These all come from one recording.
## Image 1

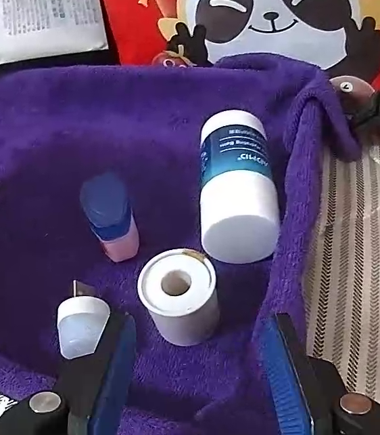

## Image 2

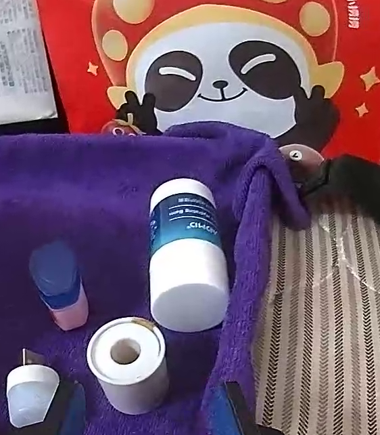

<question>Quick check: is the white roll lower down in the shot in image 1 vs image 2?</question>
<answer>no</answer>
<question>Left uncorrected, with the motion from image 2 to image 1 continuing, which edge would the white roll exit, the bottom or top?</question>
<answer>top</answer>
